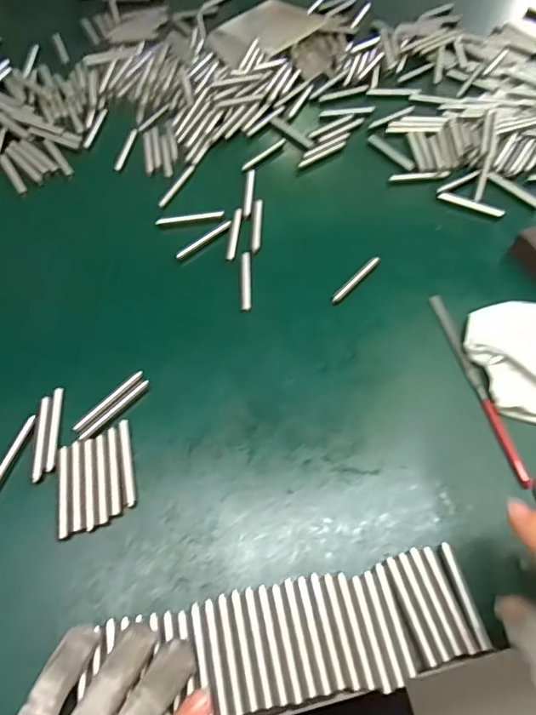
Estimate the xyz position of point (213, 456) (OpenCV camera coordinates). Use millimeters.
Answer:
(-37, 67, 331)

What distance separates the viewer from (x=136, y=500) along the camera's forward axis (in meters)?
0.314

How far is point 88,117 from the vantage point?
19.77 inches

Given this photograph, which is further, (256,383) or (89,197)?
(89,197)

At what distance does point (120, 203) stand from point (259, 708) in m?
0.401

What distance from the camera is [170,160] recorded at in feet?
1.560

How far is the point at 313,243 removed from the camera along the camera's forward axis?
0.427 meters

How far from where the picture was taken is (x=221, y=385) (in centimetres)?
35.3

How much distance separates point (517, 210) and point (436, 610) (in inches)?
14.25

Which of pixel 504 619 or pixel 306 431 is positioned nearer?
pixel 504 619

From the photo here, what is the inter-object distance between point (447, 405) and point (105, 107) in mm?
454

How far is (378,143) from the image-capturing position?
1.634 feet

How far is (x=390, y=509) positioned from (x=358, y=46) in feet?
1.774

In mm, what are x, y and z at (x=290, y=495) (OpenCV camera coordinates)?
(15, 91, 318)

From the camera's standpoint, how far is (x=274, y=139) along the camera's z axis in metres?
0.502

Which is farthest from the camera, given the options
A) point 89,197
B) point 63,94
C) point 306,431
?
point 63,94

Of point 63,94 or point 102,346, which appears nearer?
point 102,346

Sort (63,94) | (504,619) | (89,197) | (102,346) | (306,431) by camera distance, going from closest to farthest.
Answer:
(504,619) < (306,431) < (102,346) < (89,197) < (63,94)

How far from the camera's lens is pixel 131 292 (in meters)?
0.404

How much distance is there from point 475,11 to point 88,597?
2.753 ft

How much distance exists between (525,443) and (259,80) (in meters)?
0.450

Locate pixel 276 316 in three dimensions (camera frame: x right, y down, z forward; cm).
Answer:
(0.6, -3.3, 38.4)

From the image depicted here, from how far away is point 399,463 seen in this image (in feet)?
1.096
